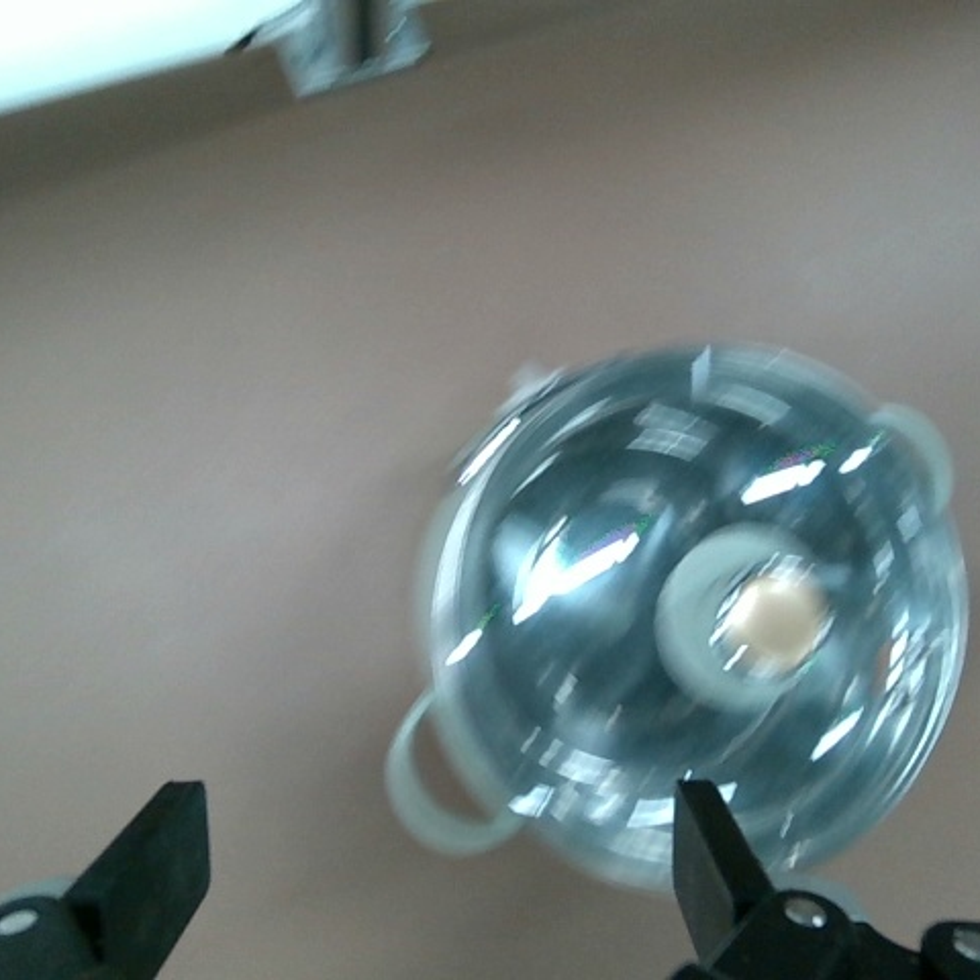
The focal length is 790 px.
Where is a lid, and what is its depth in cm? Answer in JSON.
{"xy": [697, 566], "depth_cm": 33.2}
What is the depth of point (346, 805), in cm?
45.1
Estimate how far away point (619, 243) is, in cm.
50.3
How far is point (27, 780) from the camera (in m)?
0.43
